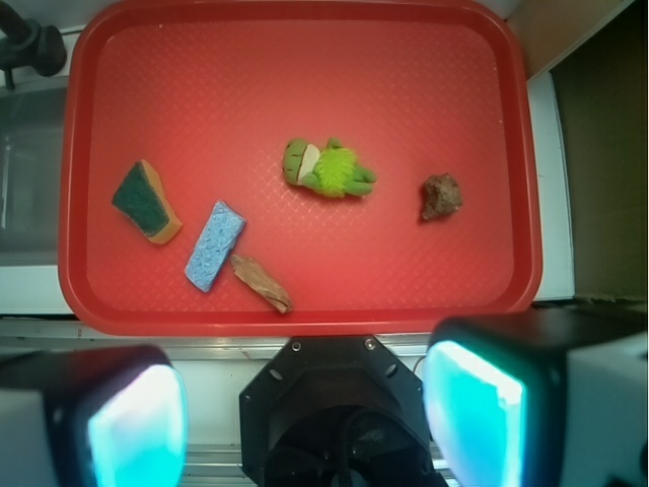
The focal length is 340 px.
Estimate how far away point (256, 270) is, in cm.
27.1
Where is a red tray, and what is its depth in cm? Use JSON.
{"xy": [305, 61], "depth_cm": 29.5}
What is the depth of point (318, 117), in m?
0.29
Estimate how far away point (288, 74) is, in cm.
29.4
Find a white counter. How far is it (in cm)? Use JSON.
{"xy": [553, 183], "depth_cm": 29.9}
